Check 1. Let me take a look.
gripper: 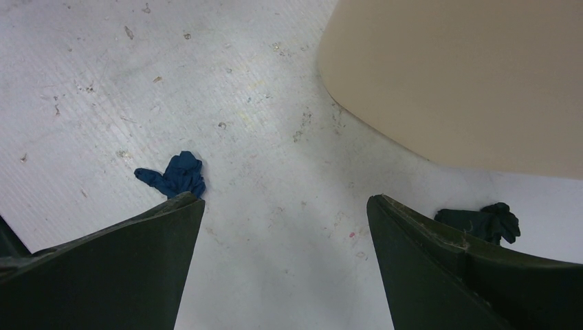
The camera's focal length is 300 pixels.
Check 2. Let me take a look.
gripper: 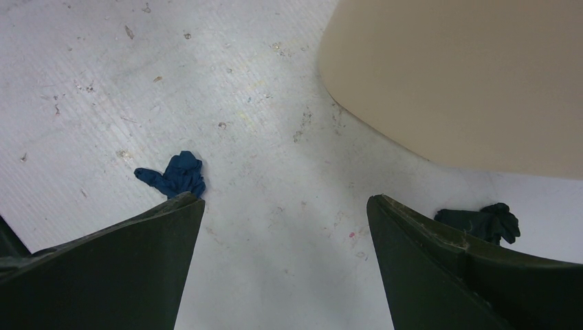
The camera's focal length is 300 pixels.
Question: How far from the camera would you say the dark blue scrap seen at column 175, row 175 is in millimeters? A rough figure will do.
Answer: roughly 233 mm

